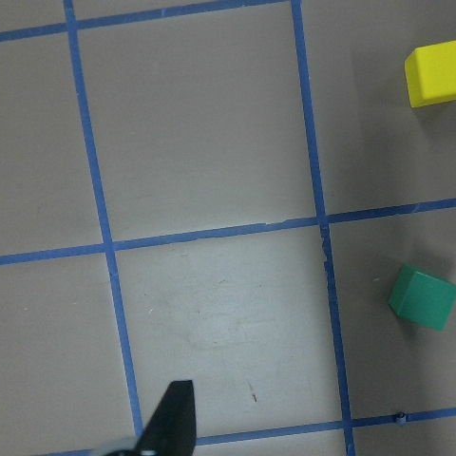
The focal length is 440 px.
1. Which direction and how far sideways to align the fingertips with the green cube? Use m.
right: 0.123 m
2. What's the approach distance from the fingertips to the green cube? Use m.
approximately 0.287 m
